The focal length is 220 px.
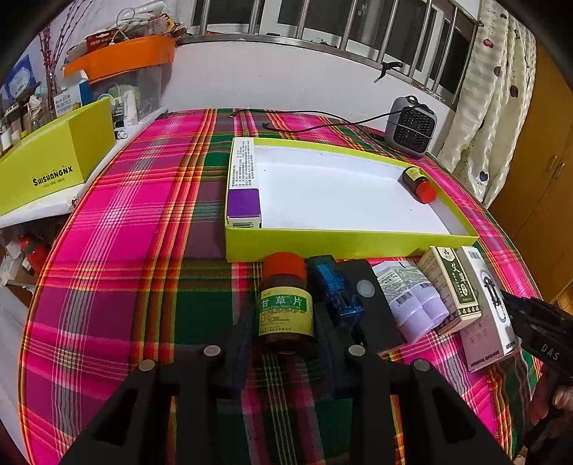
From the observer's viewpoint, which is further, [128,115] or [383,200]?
[128,115]

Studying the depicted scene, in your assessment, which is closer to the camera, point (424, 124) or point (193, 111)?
point (424, 124)

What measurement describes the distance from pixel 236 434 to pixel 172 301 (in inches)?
3.59

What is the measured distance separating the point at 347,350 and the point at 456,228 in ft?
0.85

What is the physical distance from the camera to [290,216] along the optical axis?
0.634 feet

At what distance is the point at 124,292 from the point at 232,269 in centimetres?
8.3

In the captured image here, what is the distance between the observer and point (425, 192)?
0.817ft

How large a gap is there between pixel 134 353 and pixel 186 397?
7.9 cm

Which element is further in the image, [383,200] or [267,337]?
[383,200]

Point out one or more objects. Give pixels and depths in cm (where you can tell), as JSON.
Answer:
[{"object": "yellow-green tray", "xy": [322, 247], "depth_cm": 15.7}, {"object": "black block", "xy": [369, 300], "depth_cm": 12.5}, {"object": "yellow box", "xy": [54, 161]}, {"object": "green box", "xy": [451, 286], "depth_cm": 13.3}, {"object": "purple-ended white box", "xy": [244, 182], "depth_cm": 15.5}]

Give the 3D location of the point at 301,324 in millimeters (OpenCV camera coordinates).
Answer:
(8, 35, 101)

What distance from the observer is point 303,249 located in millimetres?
155

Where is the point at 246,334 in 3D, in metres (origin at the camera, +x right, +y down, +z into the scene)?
(-0.017, 0.037, 0.092)

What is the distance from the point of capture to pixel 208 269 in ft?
0.49

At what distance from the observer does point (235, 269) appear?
0.15 meters

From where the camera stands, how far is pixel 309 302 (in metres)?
0.11

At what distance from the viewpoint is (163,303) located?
4.94 inches

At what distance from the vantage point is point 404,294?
0.14m
